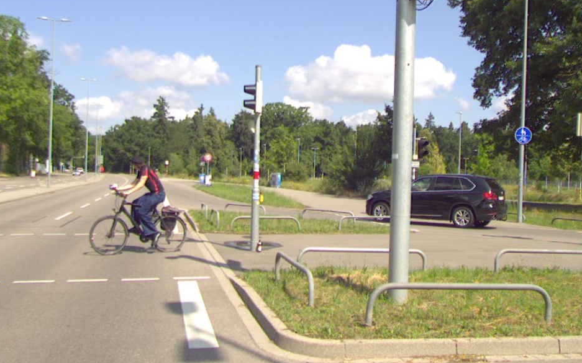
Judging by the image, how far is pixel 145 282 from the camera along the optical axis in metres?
8.18

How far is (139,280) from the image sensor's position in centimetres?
831

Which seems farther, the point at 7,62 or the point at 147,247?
the point at 7,62

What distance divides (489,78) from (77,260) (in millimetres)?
27200

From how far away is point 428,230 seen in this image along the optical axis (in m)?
17.7

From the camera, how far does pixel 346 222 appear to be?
17.6m

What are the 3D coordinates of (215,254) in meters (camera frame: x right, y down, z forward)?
(-1.35, 1.26, 11.04)

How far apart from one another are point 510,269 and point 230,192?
109 ft

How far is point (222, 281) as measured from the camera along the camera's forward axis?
831cm

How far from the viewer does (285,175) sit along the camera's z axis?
63.2m

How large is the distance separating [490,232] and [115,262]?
11.5 metres

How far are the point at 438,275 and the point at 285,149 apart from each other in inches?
2236

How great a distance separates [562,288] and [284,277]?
3.54 m

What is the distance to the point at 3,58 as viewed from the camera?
256 feet

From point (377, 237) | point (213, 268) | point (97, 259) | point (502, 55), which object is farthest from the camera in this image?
point (502, 55)

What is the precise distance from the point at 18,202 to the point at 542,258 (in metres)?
22.4

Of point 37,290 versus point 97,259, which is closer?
point 37,290

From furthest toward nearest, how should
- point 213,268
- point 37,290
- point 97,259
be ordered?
point 97,259
point 213,268
point 37,290

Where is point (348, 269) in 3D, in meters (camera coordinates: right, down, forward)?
(0.79, 1.18, 8.60)

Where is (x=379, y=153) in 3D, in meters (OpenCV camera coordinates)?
(5.92, -1.80, 41.35)

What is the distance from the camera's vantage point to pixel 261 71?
1194cm

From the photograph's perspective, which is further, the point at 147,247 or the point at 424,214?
the point at 424,214

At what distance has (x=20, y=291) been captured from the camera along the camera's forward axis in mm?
7412
